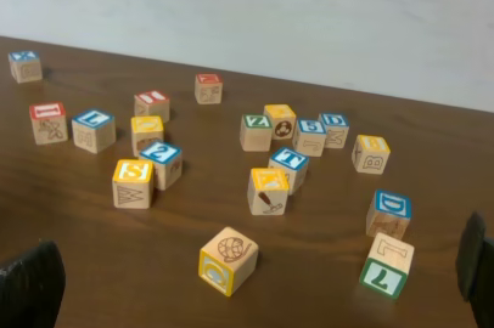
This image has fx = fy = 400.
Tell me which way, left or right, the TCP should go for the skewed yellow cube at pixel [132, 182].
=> left
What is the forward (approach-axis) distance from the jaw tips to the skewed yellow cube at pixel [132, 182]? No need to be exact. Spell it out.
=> two hundred four millimetres
